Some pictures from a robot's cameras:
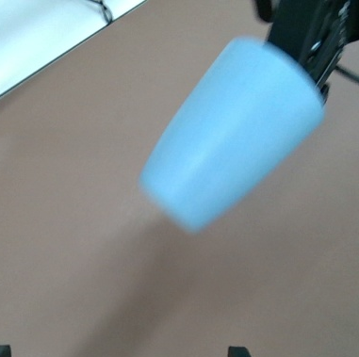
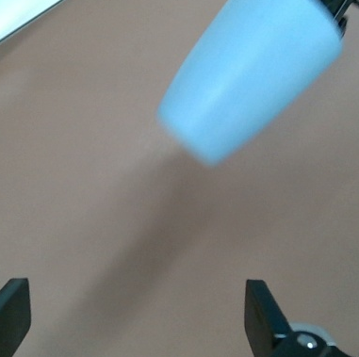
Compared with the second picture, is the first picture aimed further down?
no
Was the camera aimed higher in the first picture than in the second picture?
yes
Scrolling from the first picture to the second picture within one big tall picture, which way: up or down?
down
